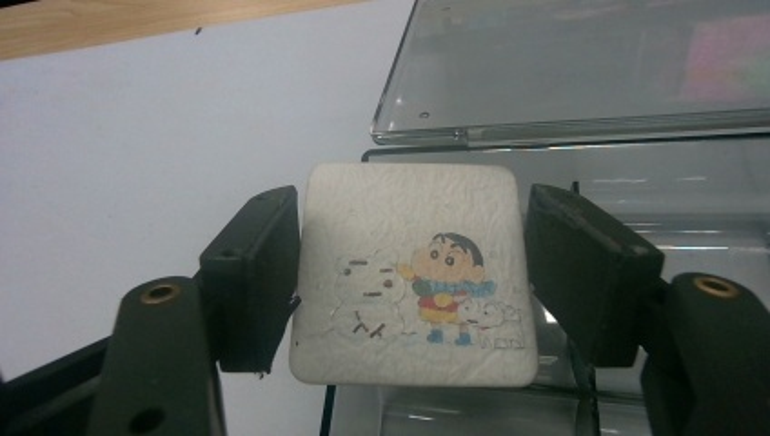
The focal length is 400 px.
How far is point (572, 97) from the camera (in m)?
0.160
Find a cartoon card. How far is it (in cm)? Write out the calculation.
Pixel: (413, 315)
Edges: (299, 272), (524, 276)
Apparent size = √((524 - 299)² + (276 - 272)²) = 225 px
Real size ≈ 5.0 cm
Depth = focal length · real size / apparent size = 400 · 5.0 / 225 = 8.9 cm
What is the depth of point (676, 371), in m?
0.061
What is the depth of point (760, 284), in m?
0.118
